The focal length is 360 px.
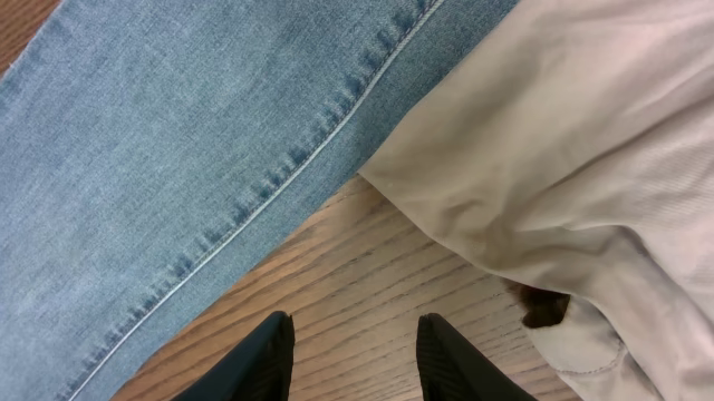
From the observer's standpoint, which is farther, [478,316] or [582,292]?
[478,316]

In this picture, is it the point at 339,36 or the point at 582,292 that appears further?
the point at 339,36

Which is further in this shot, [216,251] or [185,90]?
[216,251]

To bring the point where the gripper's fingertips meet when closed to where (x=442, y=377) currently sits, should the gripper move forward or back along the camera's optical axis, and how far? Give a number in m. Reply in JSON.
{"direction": "back", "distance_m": 0.022}

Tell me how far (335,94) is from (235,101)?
0.168ft

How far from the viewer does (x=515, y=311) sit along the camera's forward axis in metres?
0.191

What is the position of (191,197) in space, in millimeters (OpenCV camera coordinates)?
(-89, -1, 198)

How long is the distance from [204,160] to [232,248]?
5.1 cm

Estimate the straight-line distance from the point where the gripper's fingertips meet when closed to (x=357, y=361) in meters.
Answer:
0.134

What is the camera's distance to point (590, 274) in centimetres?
14.1

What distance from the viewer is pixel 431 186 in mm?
174

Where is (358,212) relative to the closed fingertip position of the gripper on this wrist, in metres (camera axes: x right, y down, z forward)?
(0.003, -0.028, 0.093)

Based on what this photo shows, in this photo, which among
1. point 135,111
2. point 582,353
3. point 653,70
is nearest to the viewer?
point 653,70

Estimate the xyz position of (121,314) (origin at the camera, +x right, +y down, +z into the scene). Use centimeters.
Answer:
(-14.8, 7.4, 22.8)

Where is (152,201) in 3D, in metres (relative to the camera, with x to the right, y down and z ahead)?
(-0.113, 0.001, 0.202)

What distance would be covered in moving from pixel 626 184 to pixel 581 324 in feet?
0.212

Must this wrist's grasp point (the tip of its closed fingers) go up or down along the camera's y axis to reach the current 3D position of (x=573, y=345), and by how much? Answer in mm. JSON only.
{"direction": "down", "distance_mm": 31}

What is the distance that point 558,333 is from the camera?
16.0 centimetres

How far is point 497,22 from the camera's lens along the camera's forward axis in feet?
0.485

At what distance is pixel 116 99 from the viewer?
0.618ft

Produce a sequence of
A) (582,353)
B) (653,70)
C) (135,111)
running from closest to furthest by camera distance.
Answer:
(653,70)
(582,353)
(135,111)

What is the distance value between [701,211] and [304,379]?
0.210m

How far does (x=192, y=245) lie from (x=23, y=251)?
11.5cm

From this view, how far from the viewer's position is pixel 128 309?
0.741ft

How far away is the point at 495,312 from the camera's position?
0.633 ft

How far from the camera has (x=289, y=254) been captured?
20.0 centimetres

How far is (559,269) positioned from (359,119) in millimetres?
108
